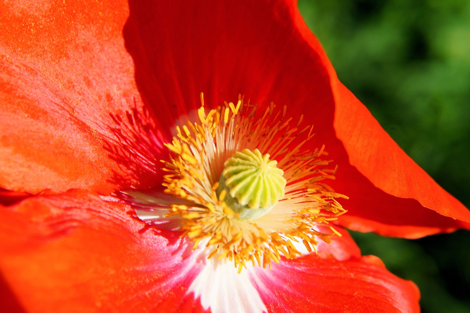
[request] What distance is the ridged stigma disc from the camera at?
[reply] approx. 140 millimetres
[request] Find the depth of the spot at pixel column 129, row 72.
[reply] approx. 149 millimetres
[request] Estimate the distance between the camera and the red petal located at column 335, row 284.
[reply] approx. 153 millimetres
[request] how far apart the ridged stigma disc located at column 253, row 179 and the red petal located at column 335, row 284
[reply] approx. 31 millimetres
[request] What's the distance from my viewpoint to the spot at pixel column 273, row 18?
[reply] approx. 143 millimetres
[request] Depth to the spot at pixel column 356, row 216, please.
[reply] approx. 160 millimetres
[request] In three-dimensional space, how far apart are the spot at pixel column 273, row 18 and the spot at pixel column 129, row 72?
[reply] approx. 31 millimetres
